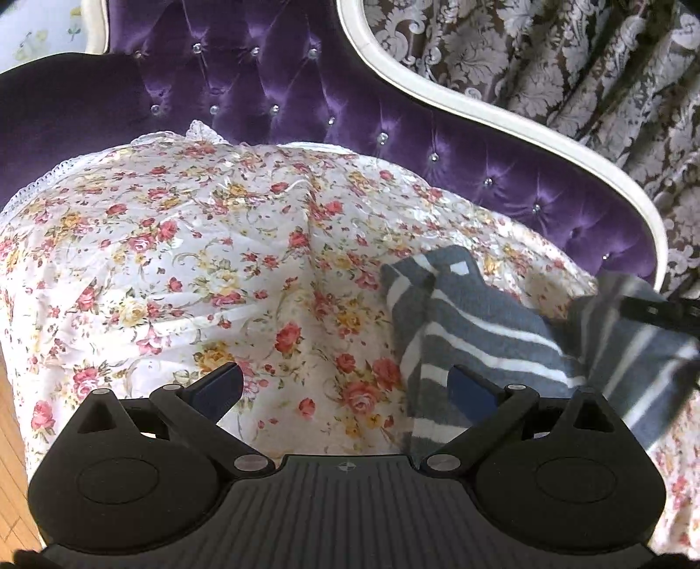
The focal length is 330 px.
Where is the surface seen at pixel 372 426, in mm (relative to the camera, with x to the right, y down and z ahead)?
(18, 86, 199)

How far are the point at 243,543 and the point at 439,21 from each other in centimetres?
65.1

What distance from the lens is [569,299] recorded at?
0.39 metres

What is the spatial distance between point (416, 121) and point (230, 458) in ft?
1.70

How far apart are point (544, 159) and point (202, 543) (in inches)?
22.64

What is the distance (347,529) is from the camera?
44mm

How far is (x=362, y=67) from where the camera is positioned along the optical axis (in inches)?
16.98

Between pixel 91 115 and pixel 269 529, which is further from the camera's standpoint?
pixel 91 115

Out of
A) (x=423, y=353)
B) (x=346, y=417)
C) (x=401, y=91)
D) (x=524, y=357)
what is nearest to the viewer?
(x=346, y=417)

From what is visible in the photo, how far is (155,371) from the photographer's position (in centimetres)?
18.8

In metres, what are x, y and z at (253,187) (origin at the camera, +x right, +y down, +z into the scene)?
(-0.107, -0.123, 0.356)

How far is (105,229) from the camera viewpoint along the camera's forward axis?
0.25m

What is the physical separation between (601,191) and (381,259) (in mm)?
433

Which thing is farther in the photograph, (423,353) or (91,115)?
(91,115)

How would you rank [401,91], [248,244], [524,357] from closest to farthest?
[524,357] < [248,244] < [401,91]

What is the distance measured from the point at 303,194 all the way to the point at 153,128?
324 millimetres

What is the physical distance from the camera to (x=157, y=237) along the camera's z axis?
0.852 ft

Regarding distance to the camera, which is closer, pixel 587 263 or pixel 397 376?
pixel 397 376

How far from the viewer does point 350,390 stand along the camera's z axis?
212mm

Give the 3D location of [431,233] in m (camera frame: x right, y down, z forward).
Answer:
(0.105, -0.074, 0.386)

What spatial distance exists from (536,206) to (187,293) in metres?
0.51

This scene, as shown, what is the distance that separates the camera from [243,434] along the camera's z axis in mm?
181

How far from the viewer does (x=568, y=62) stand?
0.32m
